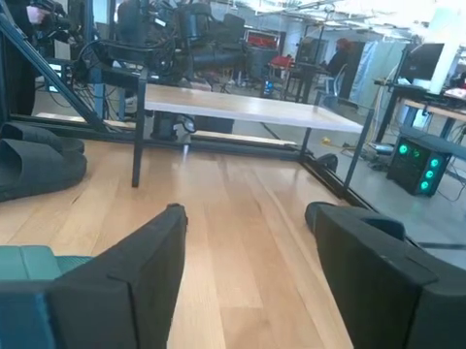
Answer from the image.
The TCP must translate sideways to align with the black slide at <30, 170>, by 0.263 m left.
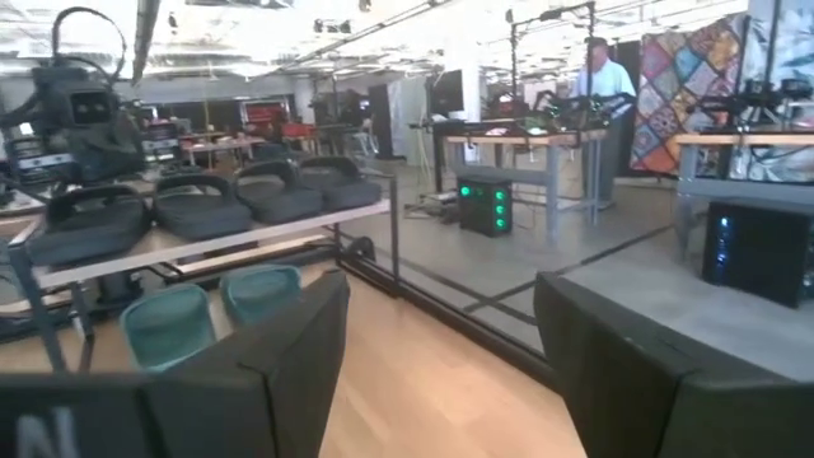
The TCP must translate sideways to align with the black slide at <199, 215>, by 0.249 m left.
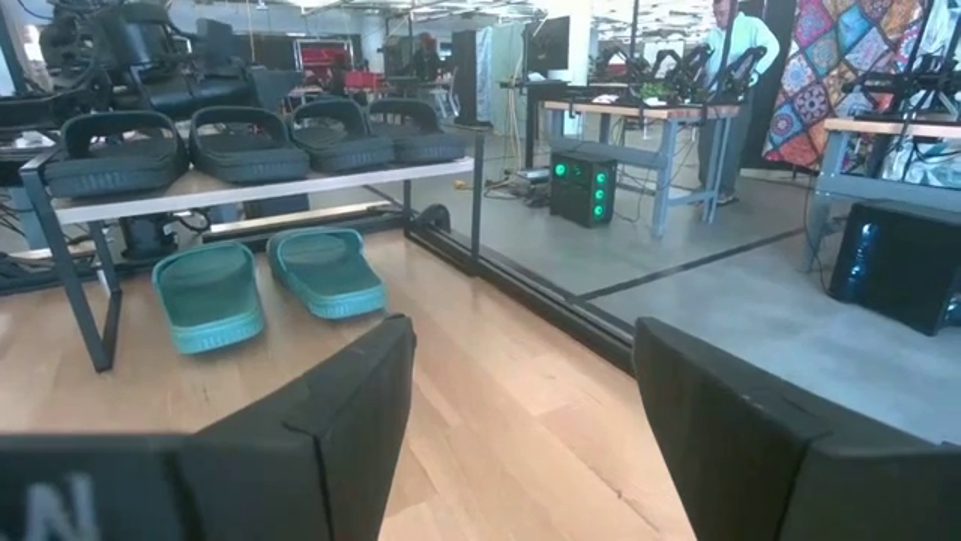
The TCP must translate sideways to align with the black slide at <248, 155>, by 0.234 m left.
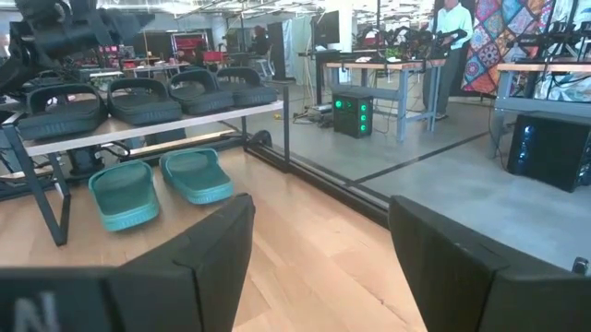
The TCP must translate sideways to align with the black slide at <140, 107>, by 0.251 m left.
